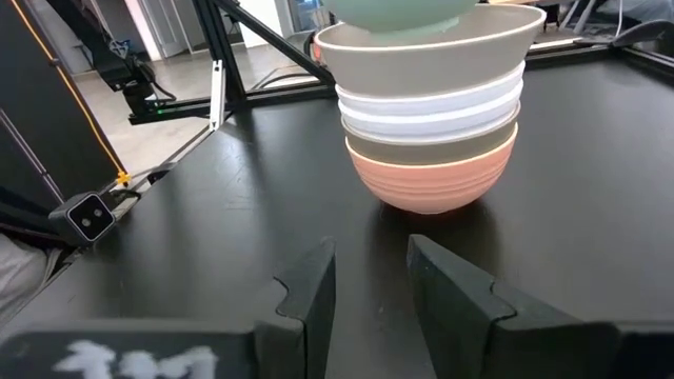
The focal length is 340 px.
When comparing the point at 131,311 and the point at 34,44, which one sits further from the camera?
the point at 34,44

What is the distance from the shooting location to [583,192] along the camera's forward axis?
0.310 metres

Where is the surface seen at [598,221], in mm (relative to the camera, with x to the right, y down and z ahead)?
(213, 24, 276)

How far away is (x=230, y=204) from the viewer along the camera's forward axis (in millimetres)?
410

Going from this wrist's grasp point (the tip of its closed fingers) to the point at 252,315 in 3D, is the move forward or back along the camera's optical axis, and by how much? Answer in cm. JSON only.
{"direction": "back", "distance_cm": 5.0}

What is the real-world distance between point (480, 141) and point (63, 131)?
2.607 metres

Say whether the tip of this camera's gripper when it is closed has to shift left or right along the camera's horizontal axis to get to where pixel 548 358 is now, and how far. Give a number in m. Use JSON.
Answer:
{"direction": "right", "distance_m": 0.017}

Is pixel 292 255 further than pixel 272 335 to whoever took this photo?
Yes

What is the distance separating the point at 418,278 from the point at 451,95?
16.1cm

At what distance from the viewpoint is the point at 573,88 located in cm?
50.2

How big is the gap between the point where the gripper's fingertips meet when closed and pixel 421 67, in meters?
0.142

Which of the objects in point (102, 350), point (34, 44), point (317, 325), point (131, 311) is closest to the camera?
point (102, 350)

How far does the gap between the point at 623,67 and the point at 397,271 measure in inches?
21.41

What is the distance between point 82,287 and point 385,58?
0.349 meters

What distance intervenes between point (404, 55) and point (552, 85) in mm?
447

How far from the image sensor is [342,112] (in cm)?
27.2

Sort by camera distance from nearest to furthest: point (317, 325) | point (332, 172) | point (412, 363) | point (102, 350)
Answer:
point (102, 350) < point (317, 325) < point (412, 363) < point (332, 172)

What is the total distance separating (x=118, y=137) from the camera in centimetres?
347.5

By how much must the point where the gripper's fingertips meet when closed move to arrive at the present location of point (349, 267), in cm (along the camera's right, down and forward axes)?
(-0.1, 4.5, 17.7)

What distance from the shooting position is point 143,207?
1.461 feet

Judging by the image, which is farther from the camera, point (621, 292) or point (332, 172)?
point (332, 172)

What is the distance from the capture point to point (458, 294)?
7.0cm

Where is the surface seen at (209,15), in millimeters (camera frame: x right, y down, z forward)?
(-244, -336, 645)

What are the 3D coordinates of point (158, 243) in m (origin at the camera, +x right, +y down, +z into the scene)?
(-0.194, 0.056, 0.369)

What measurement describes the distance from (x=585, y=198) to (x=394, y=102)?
20.6 centimetres

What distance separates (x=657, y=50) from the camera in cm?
56.7

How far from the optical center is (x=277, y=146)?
0.533m
